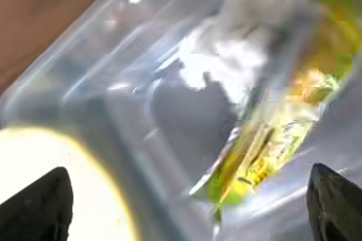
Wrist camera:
I need to know whether the green-yellow wrapper at (289, 131) is less than 43 mm from the hand's fingertips. Nope.
To point the jaws dead-on at the white tissue at (243, 43), how much should they move horizontally and vertically in the tool frame? In millimetres, please. Right 30 mm / up 14 mm.
Distance the end effector must still advance to come level with the white tissue at (243, 43)? In millimetres, please. 90 mm.
